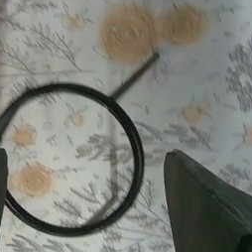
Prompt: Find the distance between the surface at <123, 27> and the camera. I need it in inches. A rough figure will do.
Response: 13 inches.

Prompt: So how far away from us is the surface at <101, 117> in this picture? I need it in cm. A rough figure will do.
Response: 34 centimetres.

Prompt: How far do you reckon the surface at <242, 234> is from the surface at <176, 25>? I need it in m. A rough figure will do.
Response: 0.26 metres.

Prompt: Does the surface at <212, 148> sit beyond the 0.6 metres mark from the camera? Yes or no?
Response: No.

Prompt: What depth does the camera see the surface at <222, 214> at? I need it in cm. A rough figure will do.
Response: 9 centimetres.

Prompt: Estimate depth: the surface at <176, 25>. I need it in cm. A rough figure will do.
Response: 32 centimetres.

